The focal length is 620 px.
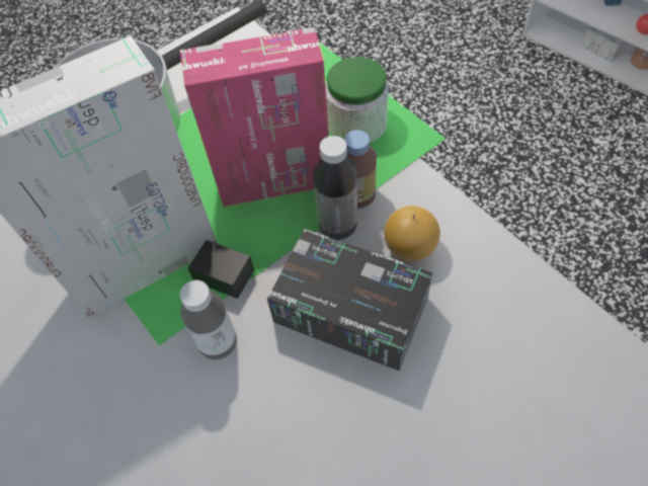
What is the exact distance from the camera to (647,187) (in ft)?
5.973

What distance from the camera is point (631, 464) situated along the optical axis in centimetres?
65.6

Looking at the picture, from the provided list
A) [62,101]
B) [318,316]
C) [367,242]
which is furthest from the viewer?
[367,242]

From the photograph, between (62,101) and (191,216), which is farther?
(191,216)

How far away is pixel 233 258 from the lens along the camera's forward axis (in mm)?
772

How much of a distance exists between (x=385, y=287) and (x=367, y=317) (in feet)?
0.144

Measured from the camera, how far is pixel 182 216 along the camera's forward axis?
0.737 meters

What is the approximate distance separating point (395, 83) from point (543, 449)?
162.4cm

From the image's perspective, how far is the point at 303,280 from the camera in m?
0.721

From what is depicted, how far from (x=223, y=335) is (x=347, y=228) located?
0.216 metres

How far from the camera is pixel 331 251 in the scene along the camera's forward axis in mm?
741

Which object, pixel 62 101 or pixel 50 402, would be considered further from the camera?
pixel 50 402

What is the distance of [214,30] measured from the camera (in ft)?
2.937

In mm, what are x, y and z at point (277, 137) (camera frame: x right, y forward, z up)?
(-57, 766, 130)

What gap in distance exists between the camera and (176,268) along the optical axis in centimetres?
80.6

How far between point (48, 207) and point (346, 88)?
0.414m

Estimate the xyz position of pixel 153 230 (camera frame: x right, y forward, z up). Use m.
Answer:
(-0.199, 0.726, 0.015)

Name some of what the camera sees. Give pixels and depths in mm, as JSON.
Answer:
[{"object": "box", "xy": [259, 112], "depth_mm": 726}, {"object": "bottle", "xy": [208, 320], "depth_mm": 666}]
